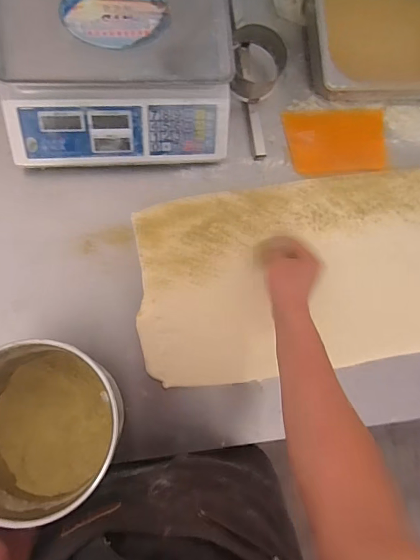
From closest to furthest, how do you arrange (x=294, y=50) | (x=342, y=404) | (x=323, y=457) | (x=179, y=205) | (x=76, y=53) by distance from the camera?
(x=323, y=457) → (x=342, y=404) → (x=76, y=53) → (x=179, y=205) → (x=294, y=50)

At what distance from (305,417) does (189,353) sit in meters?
0.253

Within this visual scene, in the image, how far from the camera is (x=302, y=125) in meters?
0.731

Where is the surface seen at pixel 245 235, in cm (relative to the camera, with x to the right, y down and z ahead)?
(6.0, -7.6, 70.0)

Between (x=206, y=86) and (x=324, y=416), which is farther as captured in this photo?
(x=206, y=86)

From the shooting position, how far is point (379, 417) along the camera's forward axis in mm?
751

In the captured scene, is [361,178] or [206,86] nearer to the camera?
[206,86]

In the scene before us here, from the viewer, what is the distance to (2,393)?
564 mm

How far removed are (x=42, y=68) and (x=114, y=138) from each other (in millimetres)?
134

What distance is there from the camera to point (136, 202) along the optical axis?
0.727 metres

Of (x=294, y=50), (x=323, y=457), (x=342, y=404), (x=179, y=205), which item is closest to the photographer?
(x=323, y=457)

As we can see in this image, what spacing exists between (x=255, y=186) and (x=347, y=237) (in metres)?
0.188

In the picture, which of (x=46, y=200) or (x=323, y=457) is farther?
(x=46, y=200)

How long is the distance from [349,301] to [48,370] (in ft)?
1.703

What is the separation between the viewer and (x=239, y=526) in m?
0.478

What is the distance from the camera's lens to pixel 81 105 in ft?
1.962

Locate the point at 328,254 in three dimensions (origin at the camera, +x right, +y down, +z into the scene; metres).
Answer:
(0.209, -0.046, 0.731)

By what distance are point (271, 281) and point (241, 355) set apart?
159 millimetres

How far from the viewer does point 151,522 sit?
0.439 m

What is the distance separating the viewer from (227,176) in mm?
723

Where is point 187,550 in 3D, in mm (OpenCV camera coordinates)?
(-22, 263, 407)

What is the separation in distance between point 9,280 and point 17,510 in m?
0.374

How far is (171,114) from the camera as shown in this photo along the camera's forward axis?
0.625 metres
